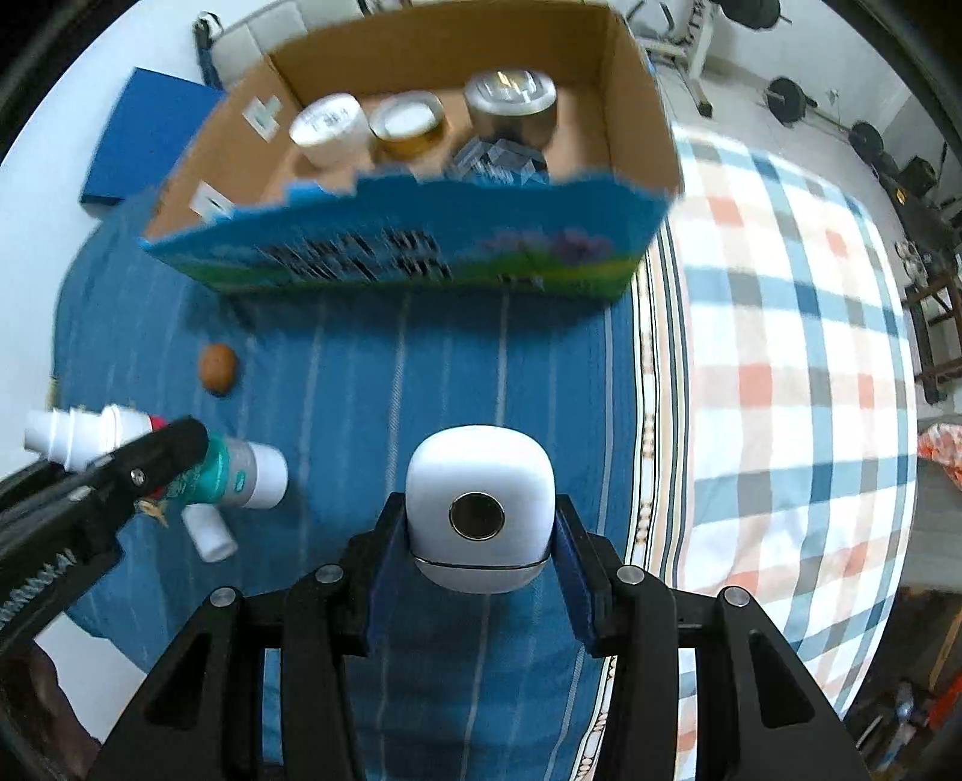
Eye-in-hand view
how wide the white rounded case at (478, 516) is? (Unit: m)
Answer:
about 0.044 meters
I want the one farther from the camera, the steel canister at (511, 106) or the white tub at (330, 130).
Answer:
the white tub
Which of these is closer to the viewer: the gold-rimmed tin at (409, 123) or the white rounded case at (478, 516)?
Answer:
the white rounded case
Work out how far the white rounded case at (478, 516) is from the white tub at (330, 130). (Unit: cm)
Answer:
about 31.5 centimeters
